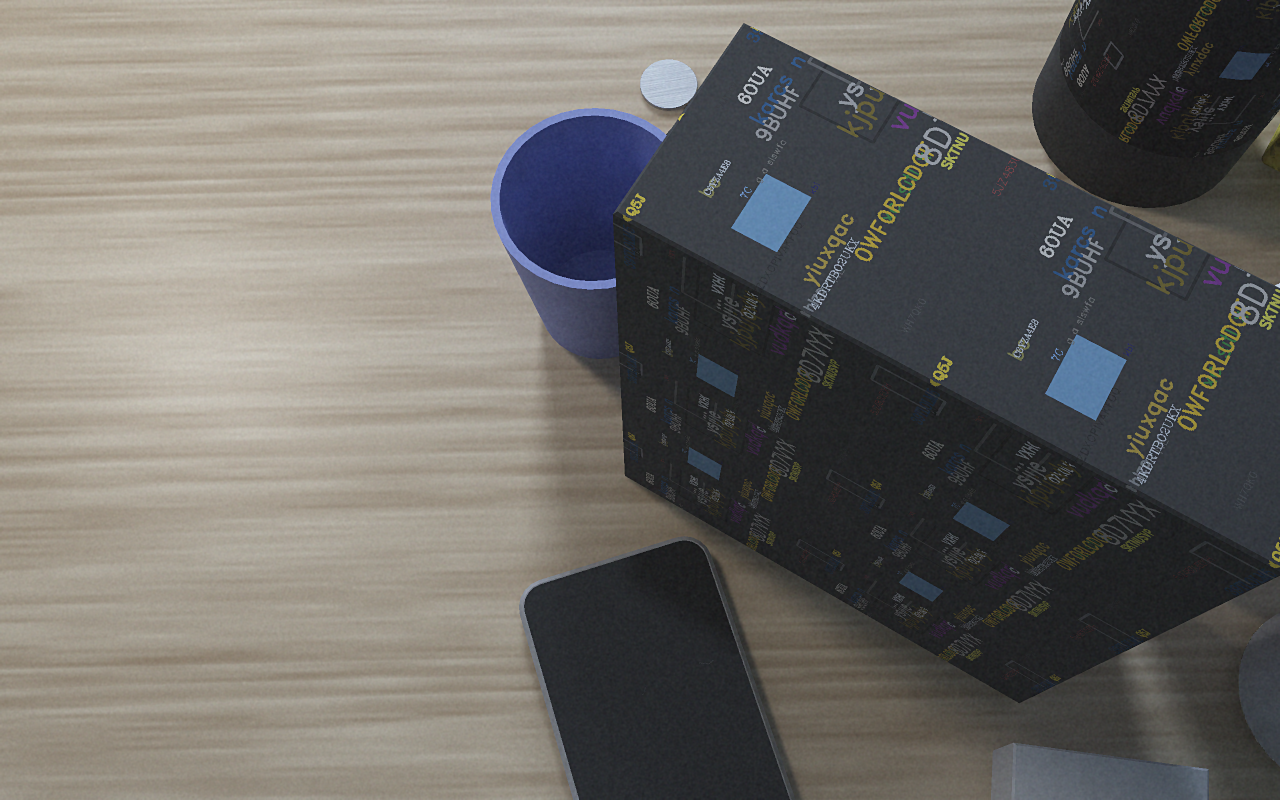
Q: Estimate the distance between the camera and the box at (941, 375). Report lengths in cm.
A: 29.2 centimeters or so.
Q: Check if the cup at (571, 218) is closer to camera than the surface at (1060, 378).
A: Nope
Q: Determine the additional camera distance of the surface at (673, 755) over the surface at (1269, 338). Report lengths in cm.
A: About 16.4 centimeters further away.
